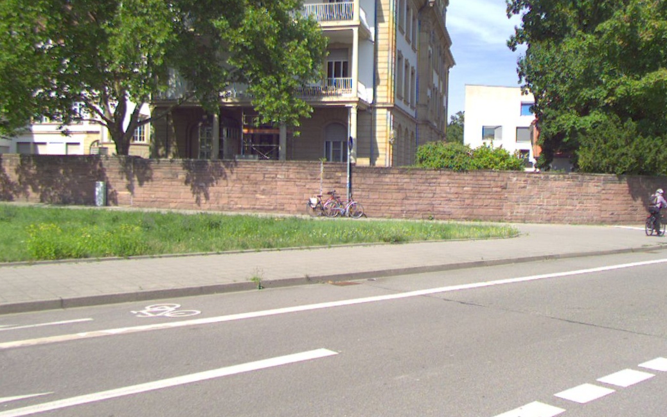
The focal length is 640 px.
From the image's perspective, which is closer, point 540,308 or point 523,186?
point 540,308

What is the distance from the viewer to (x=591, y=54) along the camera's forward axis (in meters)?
30.7

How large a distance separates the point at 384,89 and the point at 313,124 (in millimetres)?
5027

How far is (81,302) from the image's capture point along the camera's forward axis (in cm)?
837

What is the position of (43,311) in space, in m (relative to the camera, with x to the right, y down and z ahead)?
(-3.53, 1.21, 7.79)

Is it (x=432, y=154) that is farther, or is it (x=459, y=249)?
(x=432, y=154)

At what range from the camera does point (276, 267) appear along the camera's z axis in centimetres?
1139

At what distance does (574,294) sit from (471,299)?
1806 mm

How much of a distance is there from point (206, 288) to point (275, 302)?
4.68 ft

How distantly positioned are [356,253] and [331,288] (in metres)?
3.68

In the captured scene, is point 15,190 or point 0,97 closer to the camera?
point 0,97

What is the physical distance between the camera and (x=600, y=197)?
29321 mm

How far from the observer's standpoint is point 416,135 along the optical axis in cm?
5005

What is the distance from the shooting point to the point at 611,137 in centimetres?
2984

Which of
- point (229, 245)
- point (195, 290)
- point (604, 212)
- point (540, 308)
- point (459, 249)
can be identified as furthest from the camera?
point (604, 212)

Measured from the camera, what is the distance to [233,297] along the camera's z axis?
359 inches

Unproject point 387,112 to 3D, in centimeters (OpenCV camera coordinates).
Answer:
(342, -579, 3966)

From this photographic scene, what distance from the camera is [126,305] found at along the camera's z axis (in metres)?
8.41

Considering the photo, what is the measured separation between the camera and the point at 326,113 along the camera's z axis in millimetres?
40620

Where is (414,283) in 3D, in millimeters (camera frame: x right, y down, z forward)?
(1380, 1220, 10820)

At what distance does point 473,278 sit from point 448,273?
2.65 feet

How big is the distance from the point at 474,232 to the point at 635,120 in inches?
566

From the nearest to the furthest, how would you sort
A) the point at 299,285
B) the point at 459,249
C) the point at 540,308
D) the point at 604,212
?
the point at 540,308
the point at 299,285
the point at 459,249
the point at 604,212
